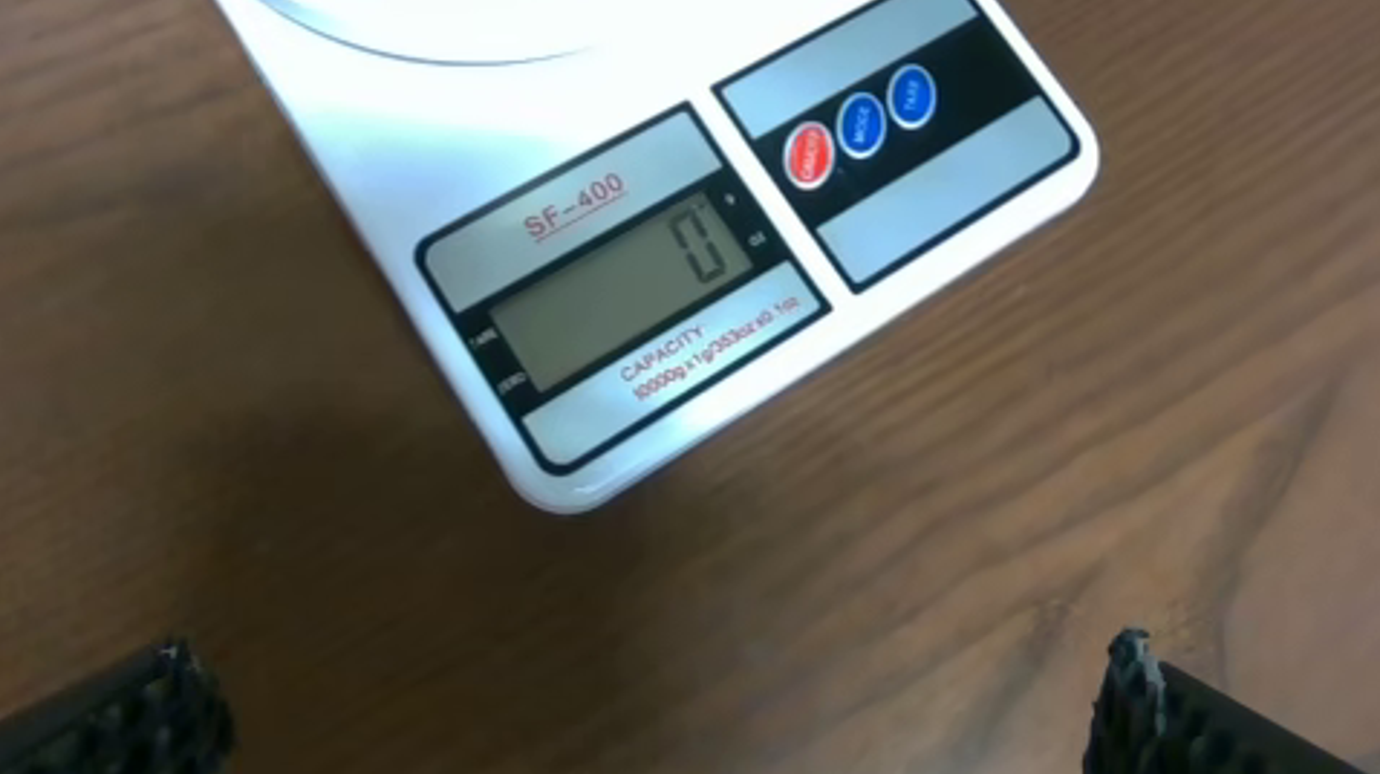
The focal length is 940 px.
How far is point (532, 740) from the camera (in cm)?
17.6
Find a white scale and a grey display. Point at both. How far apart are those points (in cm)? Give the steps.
White scale: pixel (653, 206), depth ≈ 19.5 cm
Grey display: pixel (662, 267), depth ≈ 19.2 cm
Difference across the image ≈ 1.3 cm
Depth difference = 19.5 − 19.2 = 0.3 cm
Straight-line distance = √(difference across the image² + depth difference²) = √(1.3² + 0.3²) = 1.3 cm
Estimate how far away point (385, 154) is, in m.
0.193
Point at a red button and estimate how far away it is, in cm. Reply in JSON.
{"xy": [809, 145], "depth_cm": 20.2}
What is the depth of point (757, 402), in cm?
18.8
